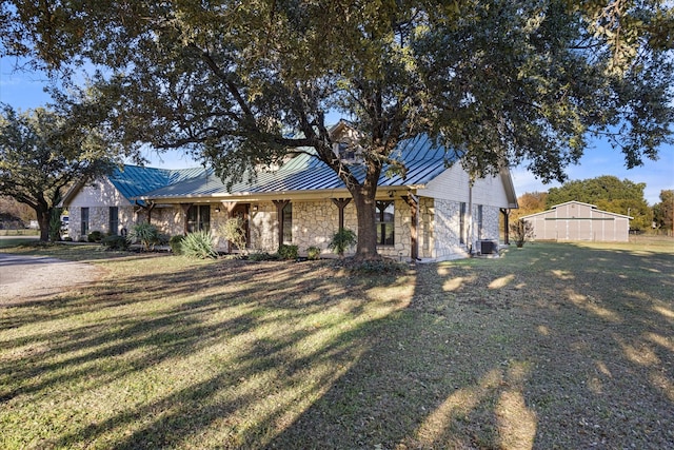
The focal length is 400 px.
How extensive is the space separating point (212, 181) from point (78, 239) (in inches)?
393

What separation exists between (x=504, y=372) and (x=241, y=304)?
4501 mm

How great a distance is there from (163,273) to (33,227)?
2157 inches

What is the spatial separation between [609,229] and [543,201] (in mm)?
25064

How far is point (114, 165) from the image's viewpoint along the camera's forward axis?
2028 centimetres

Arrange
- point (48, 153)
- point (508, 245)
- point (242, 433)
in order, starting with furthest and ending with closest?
point (508, 245) > point (48, 153) > point (242, 433)

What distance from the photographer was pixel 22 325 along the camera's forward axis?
5.61m

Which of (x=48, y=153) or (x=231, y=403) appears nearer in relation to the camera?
(x=231, y=403)

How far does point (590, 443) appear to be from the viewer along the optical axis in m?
2.83

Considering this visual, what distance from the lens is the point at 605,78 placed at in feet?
23.4

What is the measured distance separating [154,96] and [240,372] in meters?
6.88

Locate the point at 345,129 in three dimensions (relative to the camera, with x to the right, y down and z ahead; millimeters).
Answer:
(334, -3576, 15031)

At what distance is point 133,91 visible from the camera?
8.30 meters

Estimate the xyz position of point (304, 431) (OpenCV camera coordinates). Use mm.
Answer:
(-232, 1489, 2906)

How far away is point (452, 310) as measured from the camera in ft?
21.8

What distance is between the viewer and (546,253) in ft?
58.4

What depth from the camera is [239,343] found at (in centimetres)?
491

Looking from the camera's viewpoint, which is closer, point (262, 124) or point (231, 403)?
point (231, 403)

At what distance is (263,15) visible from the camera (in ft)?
15.6

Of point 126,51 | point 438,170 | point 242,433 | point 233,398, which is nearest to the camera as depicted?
point 242,433

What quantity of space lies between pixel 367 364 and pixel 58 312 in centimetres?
519

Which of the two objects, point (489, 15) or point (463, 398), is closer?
point (463, 398)

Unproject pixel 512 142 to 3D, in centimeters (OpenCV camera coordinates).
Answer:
(424, -198, 973)
